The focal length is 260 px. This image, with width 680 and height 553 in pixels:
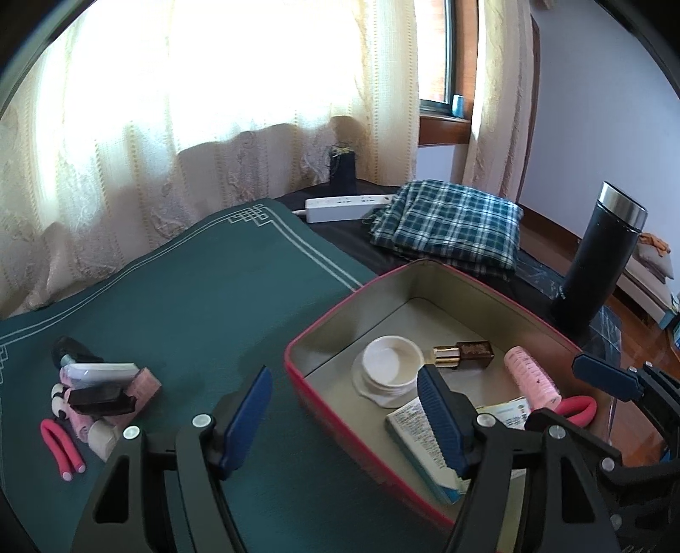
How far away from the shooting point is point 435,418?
3.47 inches

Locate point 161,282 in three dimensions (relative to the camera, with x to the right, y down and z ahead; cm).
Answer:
(-27.0, -2.5, 31.9)

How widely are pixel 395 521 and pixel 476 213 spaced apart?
0.363 metres

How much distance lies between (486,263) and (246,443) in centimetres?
30.5

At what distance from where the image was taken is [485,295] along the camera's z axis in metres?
0.221

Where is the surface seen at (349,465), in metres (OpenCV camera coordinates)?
(0.004, 0.123, 0.167)

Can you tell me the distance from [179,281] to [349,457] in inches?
12.48

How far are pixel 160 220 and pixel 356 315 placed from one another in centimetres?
38.7

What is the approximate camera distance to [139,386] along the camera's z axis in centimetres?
17.8

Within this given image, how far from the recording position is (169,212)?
1.197 feet

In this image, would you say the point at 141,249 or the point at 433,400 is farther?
the point at 141,249

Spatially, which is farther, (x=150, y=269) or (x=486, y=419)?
(x=150, y=269)

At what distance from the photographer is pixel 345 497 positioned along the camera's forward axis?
14.8 centimetres

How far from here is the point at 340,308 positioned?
204mm

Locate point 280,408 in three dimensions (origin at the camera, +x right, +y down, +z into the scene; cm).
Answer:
(-5.3, 9.1, 20.1)

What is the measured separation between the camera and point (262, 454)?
0.171 metres

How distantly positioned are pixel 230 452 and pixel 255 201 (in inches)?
19.68

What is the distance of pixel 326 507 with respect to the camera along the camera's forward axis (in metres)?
0.142

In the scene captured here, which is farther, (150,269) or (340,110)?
(340,110)

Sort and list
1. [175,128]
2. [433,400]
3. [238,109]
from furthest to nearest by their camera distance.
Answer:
1. [238,109]
2. [175,128]
3. [433,400]

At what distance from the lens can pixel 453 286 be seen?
0.247 meters

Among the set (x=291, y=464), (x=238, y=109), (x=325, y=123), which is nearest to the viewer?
(x=291, y=464)

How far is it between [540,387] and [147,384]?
1.133ft
